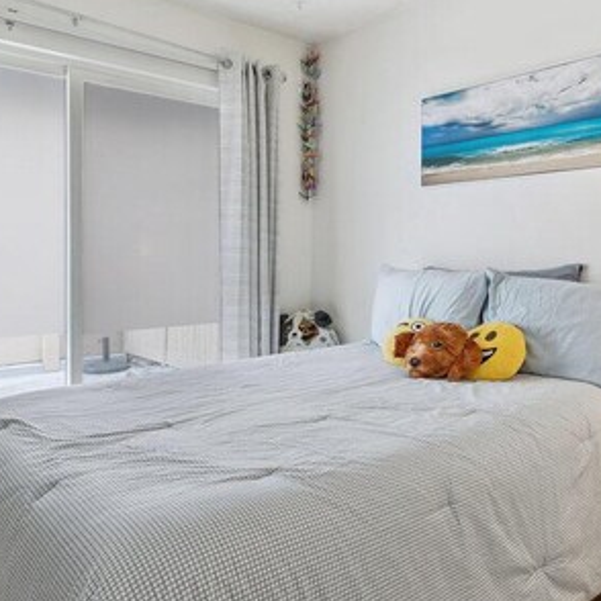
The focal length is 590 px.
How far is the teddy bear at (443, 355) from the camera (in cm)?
218.8
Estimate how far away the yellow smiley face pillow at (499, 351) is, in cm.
217.4
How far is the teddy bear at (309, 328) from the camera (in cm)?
353.9
